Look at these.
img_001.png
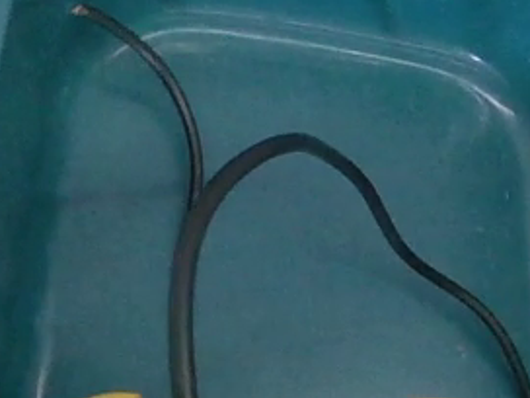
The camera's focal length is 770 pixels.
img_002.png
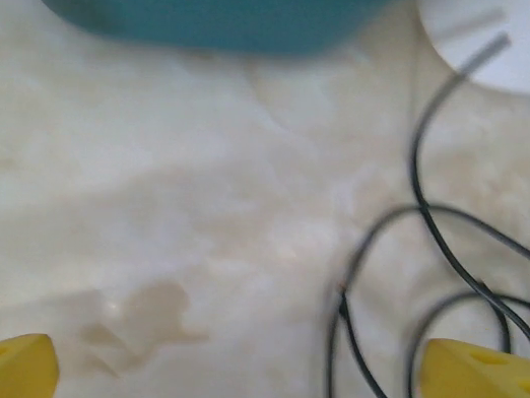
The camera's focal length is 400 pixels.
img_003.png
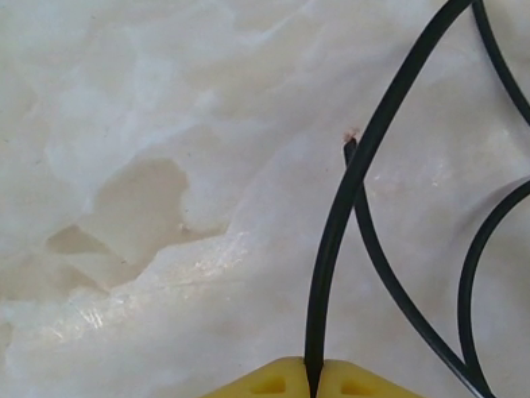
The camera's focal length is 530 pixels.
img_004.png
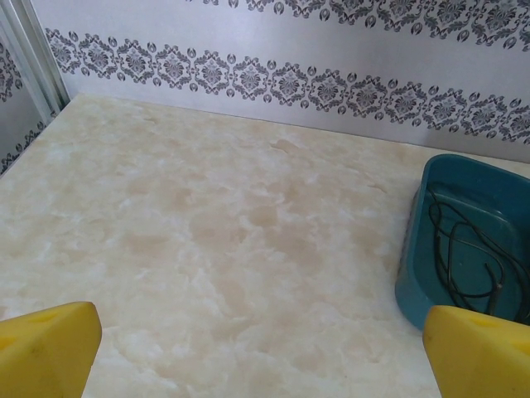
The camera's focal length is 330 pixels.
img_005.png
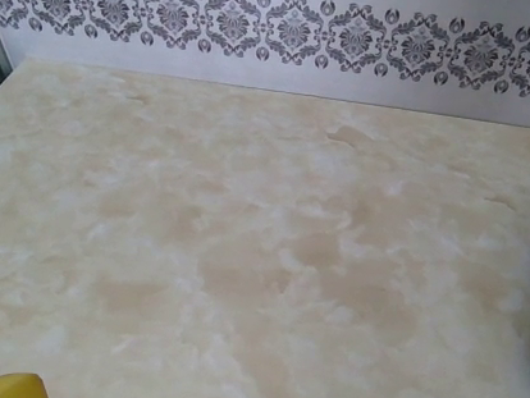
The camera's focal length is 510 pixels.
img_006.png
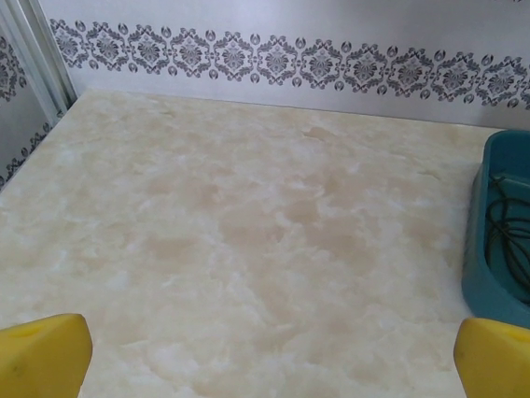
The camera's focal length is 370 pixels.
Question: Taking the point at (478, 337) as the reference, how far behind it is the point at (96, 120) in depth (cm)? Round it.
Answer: roughly 44 centimetres

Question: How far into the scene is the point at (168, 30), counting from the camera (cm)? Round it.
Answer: roughly 49 centimetres

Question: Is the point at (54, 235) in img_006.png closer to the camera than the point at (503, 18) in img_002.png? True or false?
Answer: false

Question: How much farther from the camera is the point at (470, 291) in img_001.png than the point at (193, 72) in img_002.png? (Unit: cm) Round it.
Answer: 5 centimetres

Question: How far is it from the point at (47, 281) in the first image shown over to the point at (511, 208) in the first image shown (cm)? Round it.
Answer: roughly 13 centimetres

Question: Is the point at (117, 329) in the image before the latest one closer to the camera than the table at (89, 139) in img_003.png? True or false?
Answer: false

